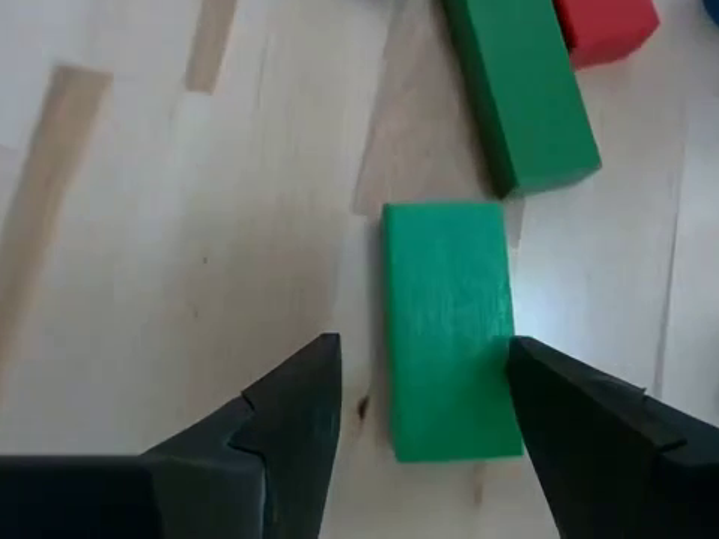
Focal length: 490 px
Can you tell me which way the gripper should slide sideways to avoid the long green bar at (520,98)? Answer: left
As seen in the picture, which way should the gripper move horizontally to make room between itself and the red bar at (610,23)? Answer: left
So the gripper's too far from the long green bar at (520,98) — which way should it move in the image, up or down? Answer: up
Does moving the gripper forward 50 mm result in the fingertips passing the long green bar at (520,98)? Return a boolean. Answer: true
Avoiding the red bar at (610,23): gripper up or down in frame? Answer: down
